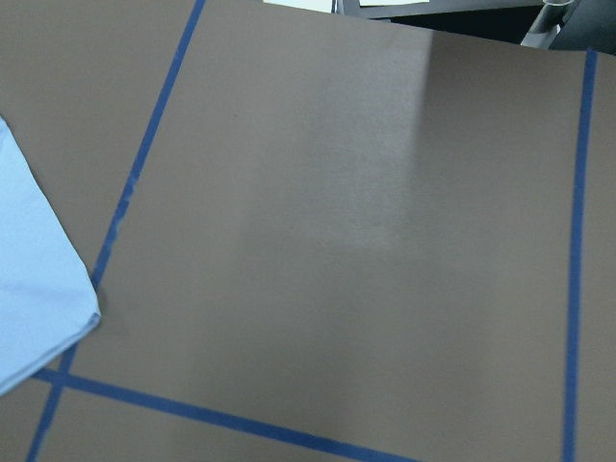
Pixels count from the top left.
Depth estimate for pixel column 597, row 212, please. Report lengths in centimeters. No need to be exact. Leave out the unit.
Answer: 39
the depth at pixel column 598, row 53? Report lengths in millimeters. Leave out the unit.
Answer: 443
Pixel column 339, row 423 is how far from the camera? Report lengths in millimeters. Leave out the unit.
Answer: 346
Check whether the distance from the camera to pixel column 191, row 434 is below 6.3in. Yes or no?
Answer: no
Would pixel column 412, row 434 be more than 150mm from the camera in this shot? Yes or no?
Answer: yes
